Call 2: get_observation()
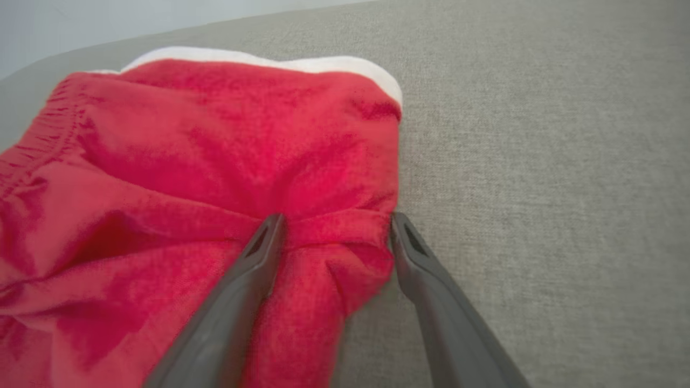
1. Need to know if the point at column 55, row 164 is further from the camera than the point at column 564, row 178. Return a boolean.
false
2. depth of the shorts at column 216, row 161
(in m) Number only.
0.103
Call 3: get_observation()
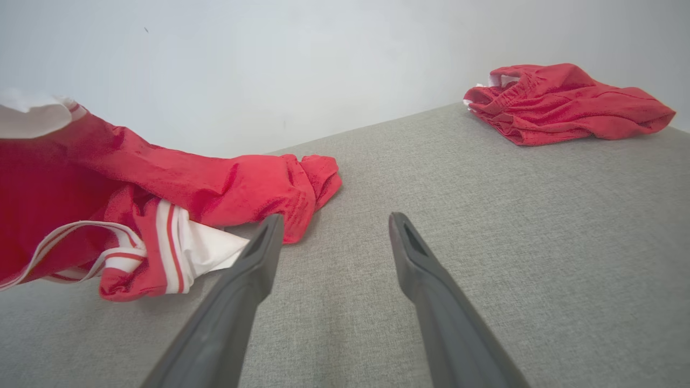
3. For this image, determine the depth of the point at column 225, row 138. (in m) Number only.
0.607
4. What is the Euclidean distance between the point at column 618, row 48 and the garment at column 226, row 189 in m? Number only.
0.815
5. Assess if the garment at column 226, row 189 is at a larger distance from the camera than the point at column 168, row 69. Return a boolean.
false
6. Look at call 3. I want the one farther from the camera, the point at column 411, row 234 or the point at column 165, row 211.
point at column 165, row 211
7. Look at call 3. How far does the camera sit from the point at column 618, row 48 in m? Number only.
0.519
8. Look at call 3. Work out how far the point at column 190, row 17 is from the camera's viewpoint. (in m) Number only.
0.477
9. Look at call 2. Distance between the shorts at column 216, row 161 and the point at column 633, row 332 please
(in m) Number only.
0.159
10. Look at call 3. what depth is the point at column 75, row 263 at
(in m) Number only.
0.193
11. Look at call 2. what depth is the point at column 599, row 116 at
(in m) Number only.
0.121
